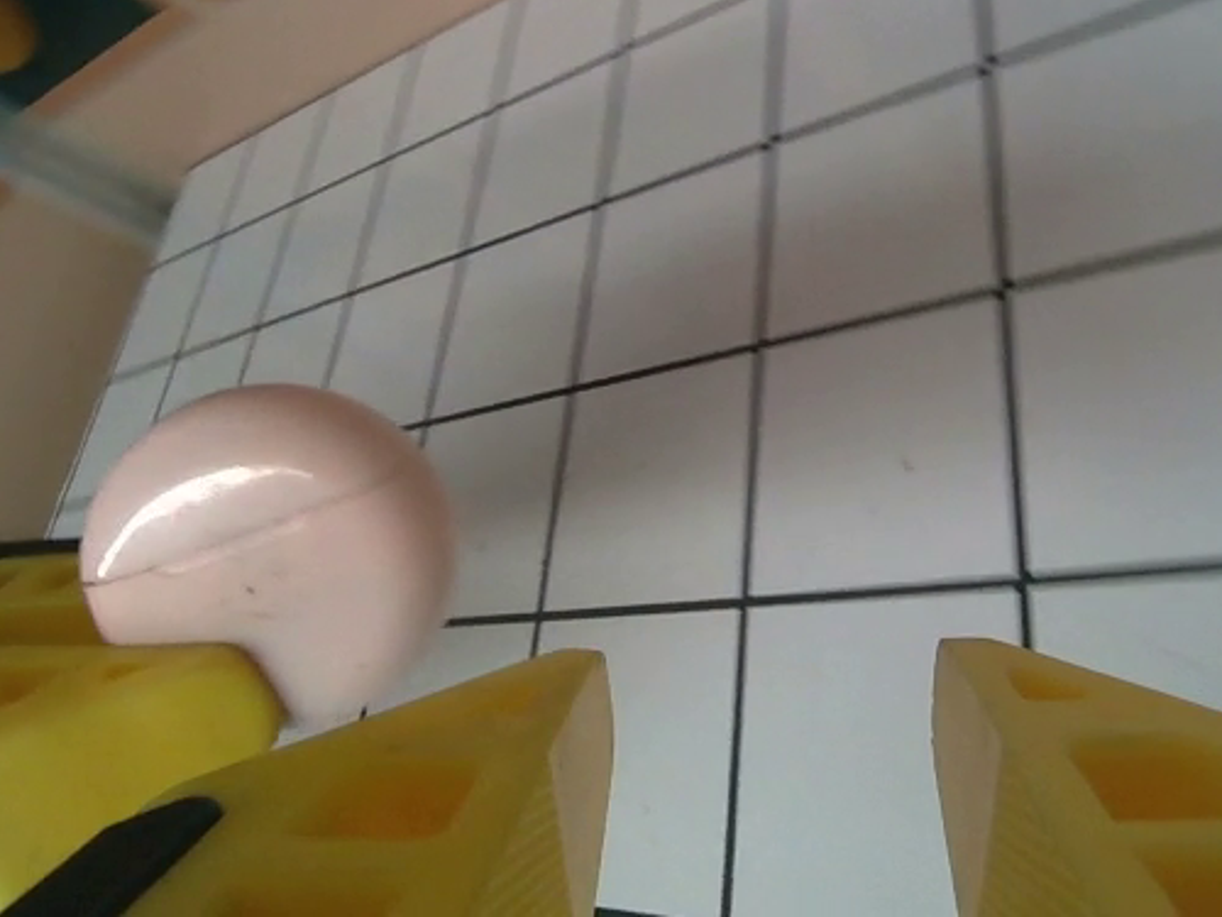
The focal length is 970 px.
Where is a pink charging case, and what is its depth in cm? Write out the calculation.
Location: (272, 524)
Opposite edges: (113, 470), (442, 610)
Apparent size = √((442 − 113)² + (610 − 470)²) = 358 px
Physical size ≈ 4.7 cm
Depth = focal length × physical size ÷ apparent size = 970 × 4.7 ÷ 358 = 12.7 cm
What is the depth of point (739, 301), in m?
0.399
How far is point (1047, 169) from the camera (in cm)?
34.2
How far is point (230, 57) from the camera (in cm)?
69.8
